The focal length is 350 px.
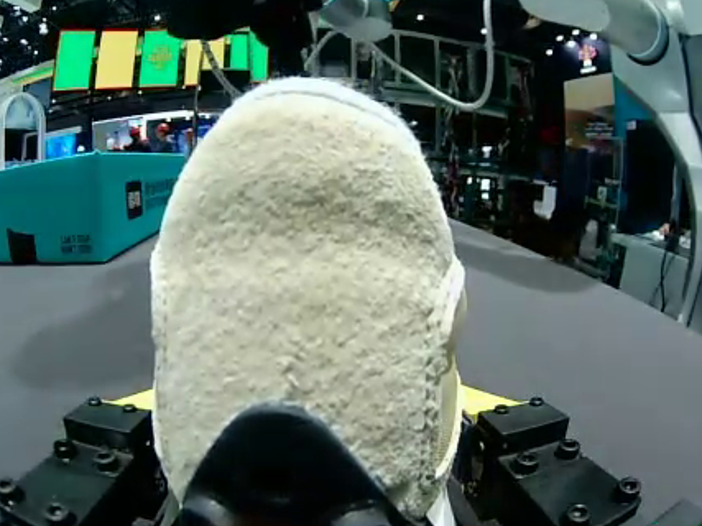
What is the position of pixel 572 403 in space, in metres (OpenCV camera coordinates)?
(0.123, 0.077, 0.151)

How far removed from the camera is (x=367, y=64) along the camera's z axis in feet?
6.870

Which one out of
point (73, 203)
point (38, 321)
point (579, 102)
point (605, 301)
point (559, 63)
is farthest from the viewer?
point (559, 63)

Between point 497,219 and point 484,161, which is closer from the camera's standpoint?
point 484,161

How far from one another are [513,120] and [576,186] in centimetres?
74.0

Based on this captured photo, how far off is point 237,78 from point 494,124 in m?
2.020

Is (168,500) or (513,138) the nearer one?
(168,500)

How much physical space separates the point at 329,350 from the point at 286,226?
0.019 metres

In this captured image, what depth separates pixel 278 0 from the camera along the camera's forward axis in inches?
6.34

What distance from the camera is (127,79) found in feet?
12.102

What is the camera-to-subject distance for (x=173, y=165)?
0.596 metres

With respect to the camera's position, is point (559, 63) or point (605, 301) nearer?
point (605, 301)

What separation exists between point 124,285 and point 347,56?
2.289 m

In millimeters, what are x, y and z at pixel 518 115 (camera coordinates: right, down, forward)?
(1401, -1200, 2453)

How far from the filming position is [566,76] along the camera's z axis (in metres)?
2.573

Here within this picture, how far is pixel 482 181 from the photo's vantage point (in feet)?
8.918

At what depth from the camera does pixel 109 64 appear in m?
3.522

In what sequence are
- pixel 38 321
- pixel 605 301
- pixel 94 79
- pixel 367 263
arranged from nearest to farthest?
1. pixel 367 263
2. pixel 38 321
3. pixel 605 301
4. pixel 94 79

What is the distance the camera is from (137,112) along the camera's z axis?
385.1 centimetres

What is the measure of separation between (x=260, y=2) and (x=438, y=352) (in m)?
0.213

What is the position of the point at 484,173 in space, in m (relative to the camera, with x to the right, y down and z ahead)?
(1.084, -0.718, 2.611)

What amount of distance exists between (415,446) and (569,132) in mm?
3410

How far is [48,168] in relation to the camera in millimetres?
305
